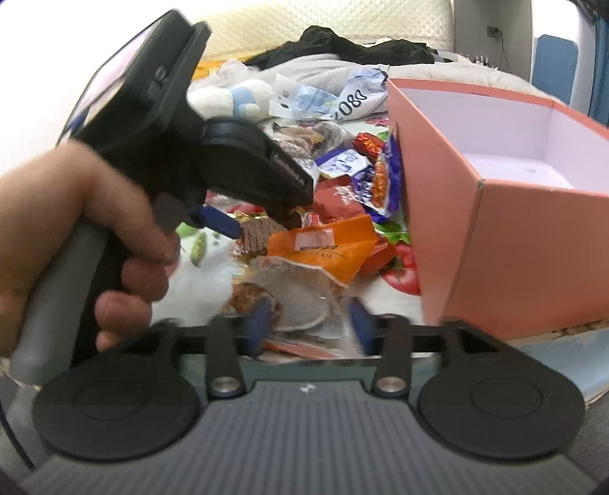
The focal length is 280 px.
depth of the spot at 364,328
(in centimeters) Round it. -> about 10 cm
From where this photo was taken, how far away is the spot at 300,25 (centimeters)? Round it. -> about 152 cm
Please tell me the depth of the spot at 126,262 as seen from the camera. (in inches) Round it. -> about 4 in
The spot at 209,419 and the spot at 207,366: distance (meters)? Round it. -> about 0.02 m
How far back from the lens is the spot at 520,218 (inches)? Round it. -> about 4 in
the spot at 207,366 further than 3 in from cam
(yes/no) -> no
